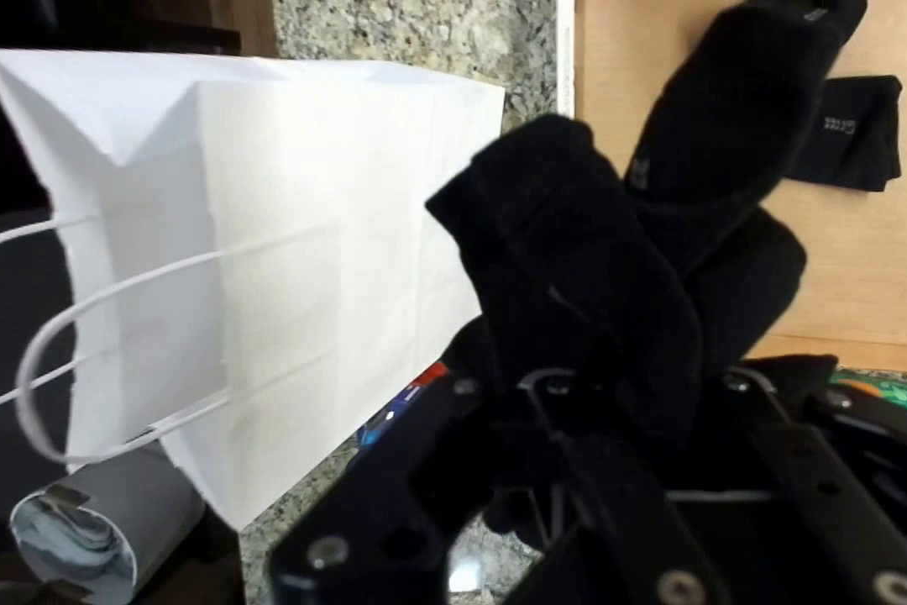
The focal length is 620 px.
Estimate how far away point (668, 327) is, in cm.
12.5
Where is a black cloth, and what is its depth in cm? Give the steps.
Pixel: (848, 158)
Edges: (843, 187), (845, 78)
Apparent span = sqrt((845 - 843)^2 + (187 - 78)^2) = 109 px
Actual span: about 8.4 cm
Depth = focal length * actual span / apparent span = 620 * 8.4 / 109 = 47.8 cm
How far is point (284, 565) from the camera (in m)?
0.080
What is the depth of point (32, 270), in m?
1.886
